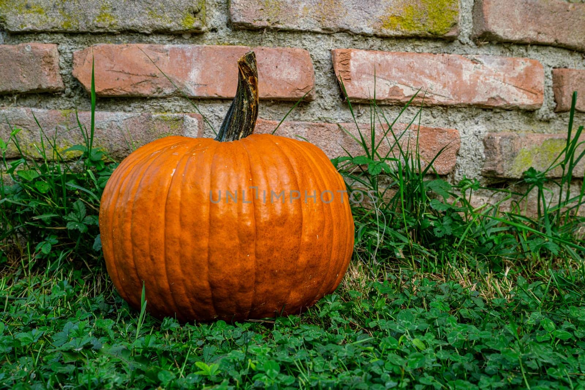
distance between the pumpkin seen at column 226, row 220 and the red brick seen at column 192, row 70: 22.8 centimeters.
the pumpkin stem seen at column 242, row 103 actual length: 9.3 centimeters.
real length of the red brick seen at column 192, row 70: 27.9 centimeters.
the pumpkin stem seen at column 242, row 103 physical width: 2.6 centimeters.
more distant of the red brick seen at column 192, row 70 / the pumpkin seen at column 226, row 220: The red brick.
